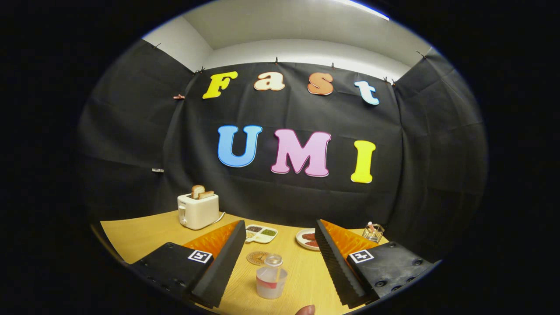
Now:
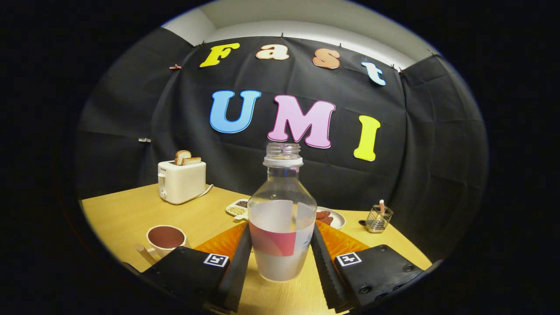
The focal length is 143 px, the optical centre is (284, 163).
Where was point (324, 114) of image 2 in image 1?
[321, 145]
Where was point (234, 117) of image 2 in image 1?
[240, 152]
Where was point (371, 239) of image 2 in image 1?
hidden
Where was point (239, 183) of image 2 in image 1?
[248, 210]
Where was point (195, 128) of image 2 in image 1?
[204, 162]
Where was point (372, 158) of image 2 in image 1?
[368, 180]
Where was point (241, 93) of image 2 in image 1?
[244, 129]
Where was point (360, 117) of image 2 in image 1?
[355, 142]
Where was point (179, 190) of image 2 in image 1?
[197, 219]
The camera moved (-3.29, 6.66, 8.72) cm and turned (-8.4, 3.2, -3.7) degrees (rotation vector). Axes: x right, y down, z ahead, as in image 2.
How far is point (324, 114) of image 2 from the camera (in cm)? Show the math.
Same point in image 1: (321, 145)
Lens distortion: too large to triangulate
Depth by eye ≈ 68.8 cm
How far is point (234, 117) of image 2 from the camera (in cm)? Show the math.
Same point in image 1: (240, 152)
Lens distortion: too large to triangulate
Depth by eye ≈ 71.3 cm
